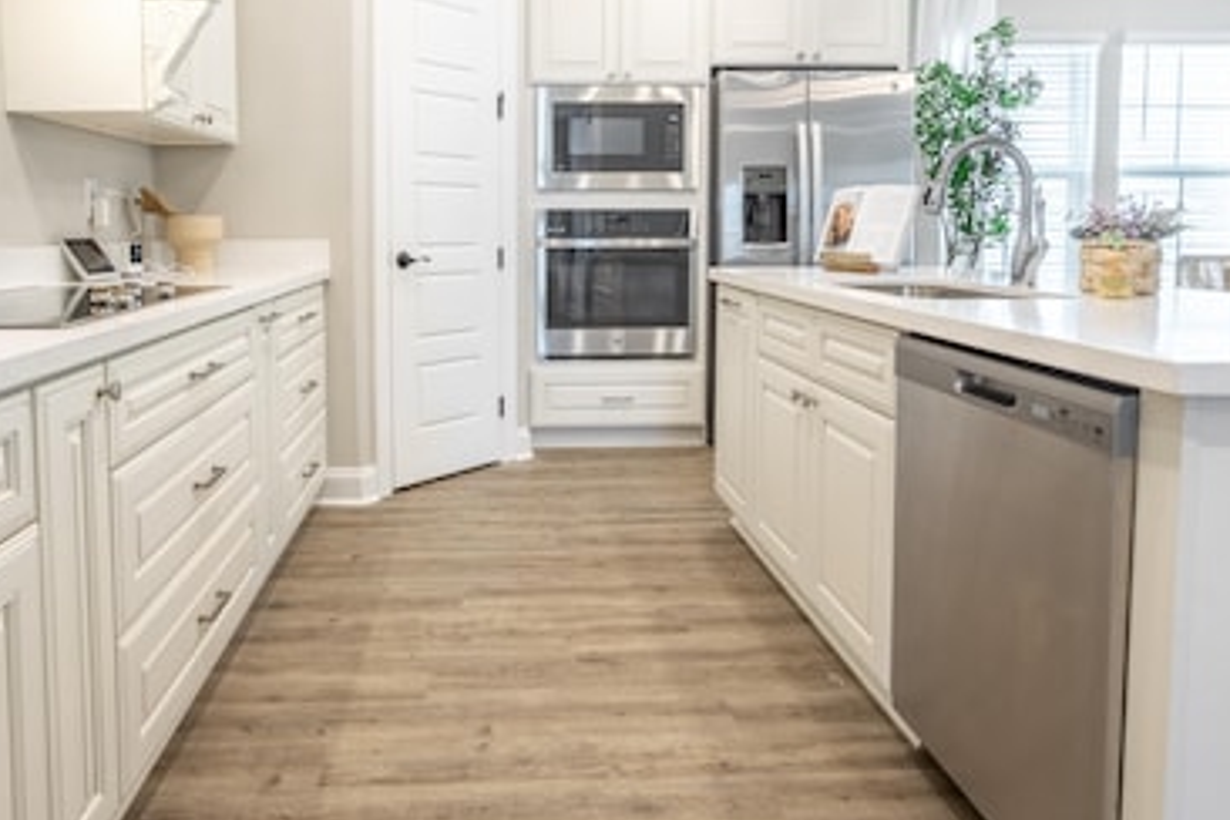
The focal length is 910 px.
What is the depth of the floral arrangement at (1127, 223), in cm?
200.4
